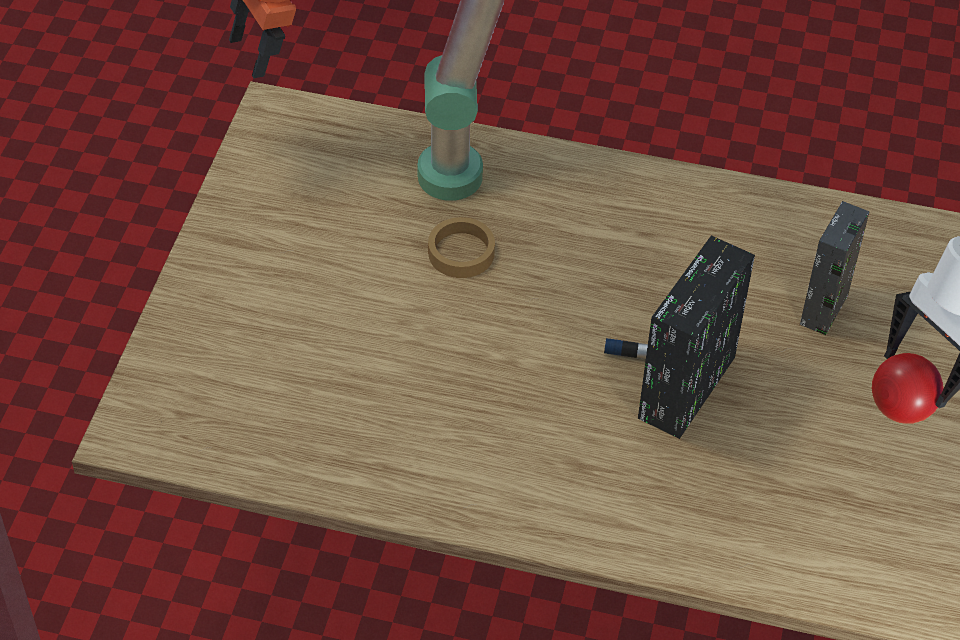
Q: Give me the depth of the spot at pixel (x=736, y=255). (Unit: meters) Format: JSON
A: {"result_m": 2.42}
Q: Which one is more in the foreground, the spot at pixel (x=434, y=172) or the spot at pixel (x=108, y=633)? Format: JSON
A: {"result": "spot at pixel (x=434, y=172)"}
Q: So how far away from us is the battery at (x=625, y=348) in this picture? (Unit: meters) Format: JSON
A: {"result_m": 2.57}
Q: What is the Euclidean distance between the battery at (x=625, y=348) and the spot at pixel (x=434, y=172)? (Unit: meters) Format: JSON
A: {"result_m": 0.41}
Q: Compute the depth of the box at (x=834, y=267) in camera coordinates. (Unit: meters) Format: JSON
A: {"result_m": 2.51}
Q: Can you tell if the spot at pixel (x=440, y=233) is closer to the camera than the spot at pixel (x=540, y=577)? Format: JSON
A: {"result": true}
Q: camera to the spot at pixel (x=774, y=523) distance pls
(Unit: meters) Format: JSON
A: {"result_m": 2.41}
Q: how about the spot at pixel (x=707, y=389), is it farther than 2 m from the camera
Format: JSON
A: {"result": true}
